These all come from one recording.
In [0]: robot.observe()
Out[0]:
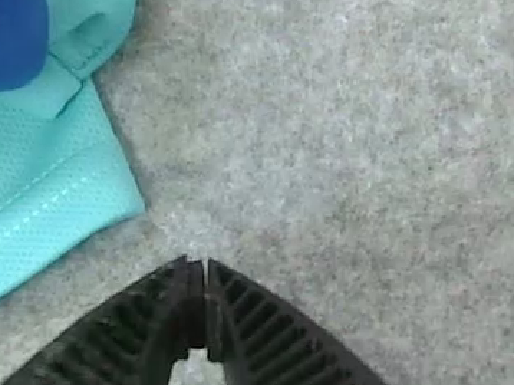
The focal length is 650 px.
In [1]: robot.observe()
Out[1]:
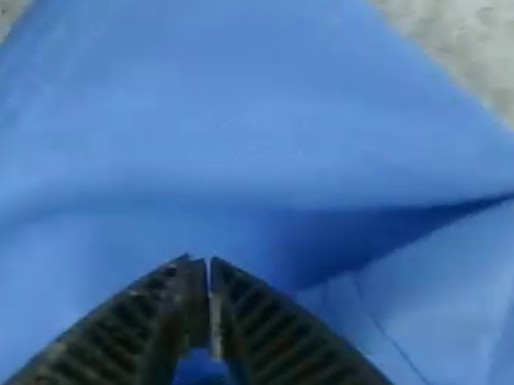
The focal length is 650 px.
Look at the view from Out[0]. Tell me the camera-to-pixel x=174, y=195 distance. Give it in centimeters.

approximately 17.4 centimetres

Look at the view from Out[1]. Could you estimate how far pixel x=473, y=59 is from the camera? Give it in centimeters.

approximately 16.1 centimetres

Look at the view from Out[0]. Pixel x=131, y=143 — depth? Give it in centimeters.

approximately 17.4 centimetres

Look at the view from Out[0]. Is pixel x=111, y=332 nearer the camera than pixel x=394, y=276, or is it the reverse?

pixel x=111, y=332

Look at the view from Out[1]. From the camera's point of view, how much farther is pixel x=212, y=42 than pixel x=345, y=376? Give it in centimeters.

approximately 4.8 centimetres

